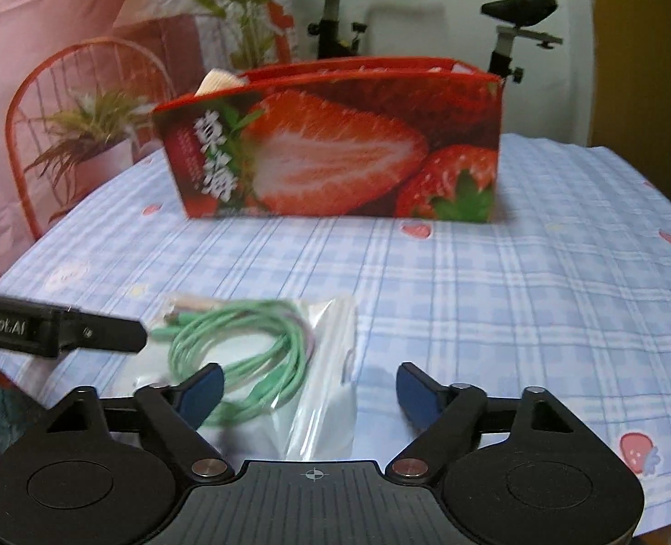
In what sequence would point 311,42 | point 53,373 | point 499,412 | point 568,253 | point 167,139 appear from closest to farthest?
point 499,412, point 53,373, point 568,253, point 167,139, point 311,42

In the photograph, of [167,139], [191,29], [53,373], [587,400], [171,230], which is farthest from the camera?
[191,29]

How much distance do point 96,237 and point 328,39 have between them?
1.04 m

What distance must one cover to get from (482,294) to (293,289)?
0.421 feet

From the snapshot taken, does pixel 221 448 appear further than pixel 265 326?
No

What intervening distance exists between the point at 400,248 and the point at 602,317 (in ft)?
0.53

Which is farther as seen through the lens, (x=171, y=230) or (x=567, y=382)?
(x=171, y=230)

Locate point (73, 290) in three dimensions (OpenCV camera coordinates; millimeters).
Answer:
(-263, 16, 269)

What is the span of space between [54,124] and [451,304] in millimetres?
715

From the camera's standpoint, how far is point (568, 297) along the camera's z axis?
193 mm

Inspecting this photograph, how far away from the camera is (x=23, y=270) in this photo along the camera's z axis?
0.32 m

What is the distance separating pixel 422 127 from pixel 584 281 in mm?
168

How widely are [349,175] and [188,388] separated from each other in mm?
222

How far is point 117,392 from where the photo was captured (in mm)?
170

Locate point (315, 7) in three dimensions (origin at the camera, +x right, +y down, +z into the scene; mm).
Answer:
(-52, -945, 945)

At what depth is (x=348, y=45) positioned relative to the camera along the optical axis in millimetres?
980

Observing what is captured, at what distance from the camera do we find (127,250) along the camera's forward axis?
0.31 metres

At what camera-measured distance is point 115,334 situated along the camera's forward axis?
152 mm

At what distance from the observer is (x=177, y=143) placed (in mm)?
285

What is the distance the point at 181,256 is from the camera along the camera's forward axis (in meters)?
0.29

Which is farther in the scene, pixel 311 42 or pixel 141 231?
pixel 311 42

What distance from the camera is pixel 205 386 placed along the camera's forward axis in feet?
0.37

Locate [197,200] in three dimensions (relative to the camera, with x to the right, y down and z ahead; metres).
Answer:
(-0.141, -0.075, 0.325)
